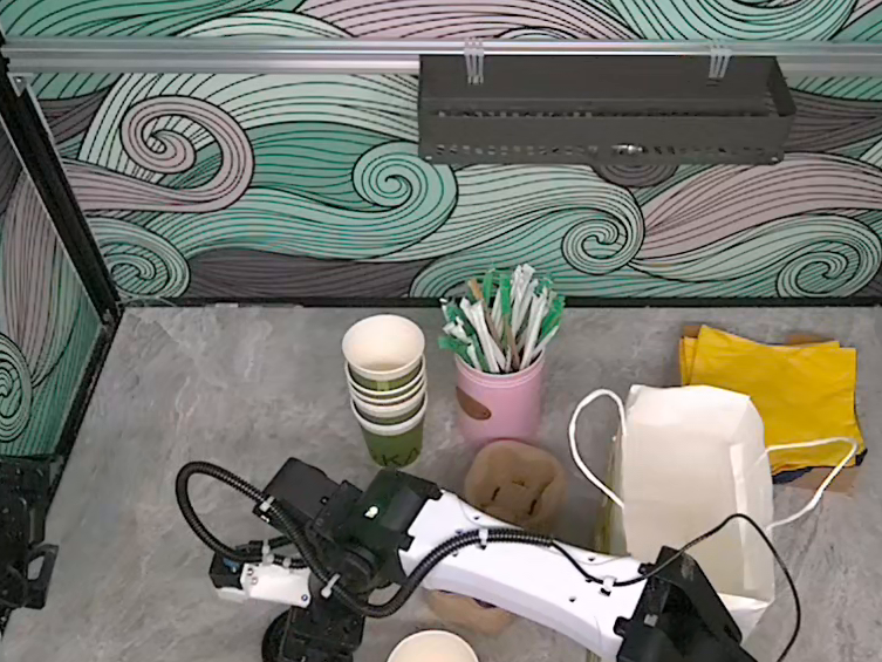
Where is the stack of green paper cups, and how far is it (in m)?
(384, 357), 0.965 m
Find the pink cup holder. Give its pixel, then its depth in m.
(491, 404), 0.994 m
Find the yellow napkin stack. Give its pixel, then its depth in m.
(808, 396), 1.077 m
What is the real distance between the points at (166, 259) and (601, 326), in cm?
63.1
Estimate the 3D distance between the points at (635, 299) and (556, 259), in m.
0.139
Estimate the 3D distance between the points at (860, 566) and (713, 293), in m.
0.452
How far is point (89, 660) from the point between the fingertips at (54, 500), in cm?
21.1
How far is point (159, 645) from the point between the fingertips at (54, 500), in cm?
21.3
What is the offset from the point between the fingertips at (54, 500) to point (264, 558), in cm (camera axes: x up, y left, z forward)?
-4.5, -20.6, -3.9
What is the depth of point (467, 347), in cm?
91.1
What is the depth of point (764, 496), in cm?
73.5
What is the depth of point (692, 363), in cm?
110.7
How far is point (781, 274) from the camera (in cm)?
125.0
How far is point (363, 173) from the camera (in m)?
1.122
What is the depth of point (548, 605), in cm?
59.1
